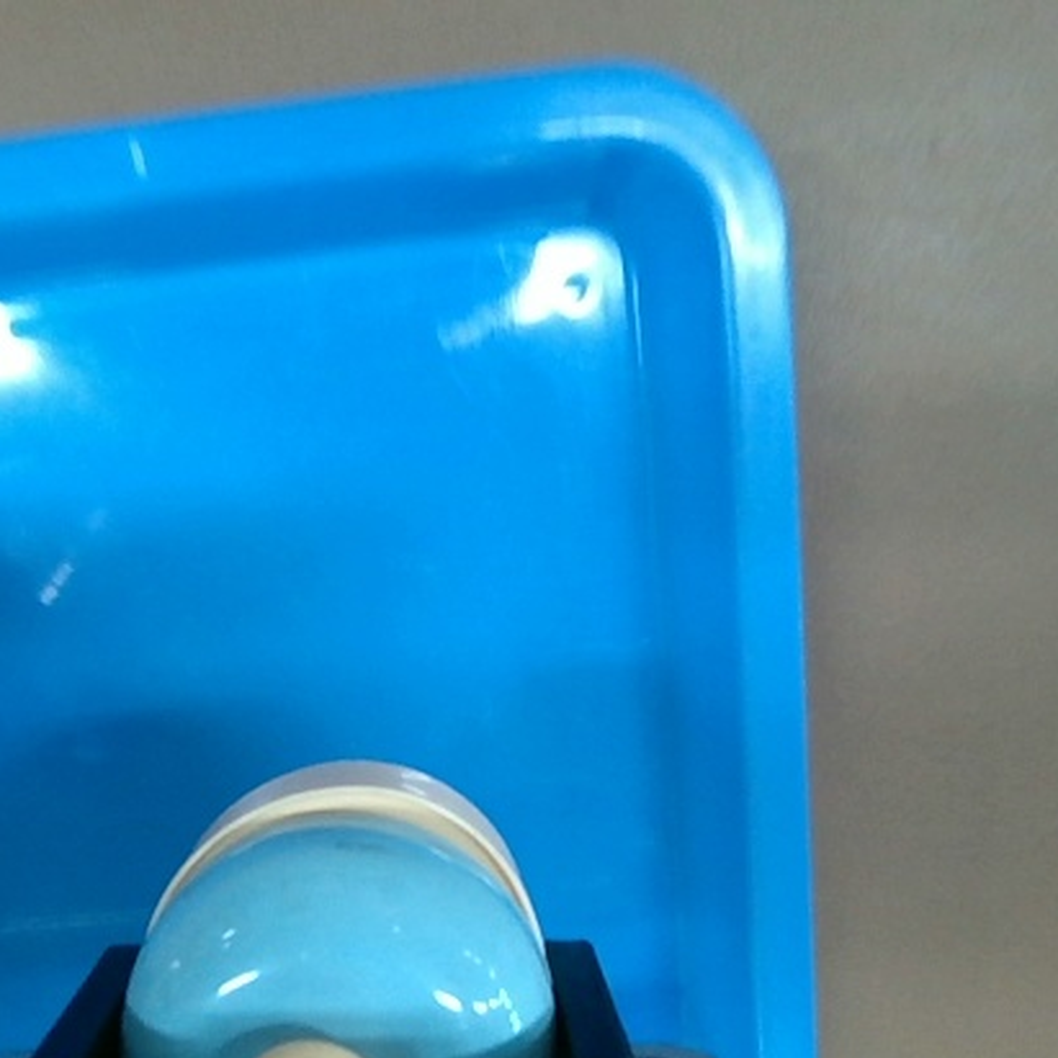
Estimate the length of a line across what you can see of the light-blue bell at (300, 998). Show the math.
Real span ~ 5.5 cm
Edges: (124, 998), (554, 998)
Span in the image = 554 - 124 = 430 px
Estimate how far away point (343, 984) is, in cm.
11.7
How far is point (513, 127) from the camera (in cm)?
18.5
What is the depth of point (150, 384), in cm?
22.6
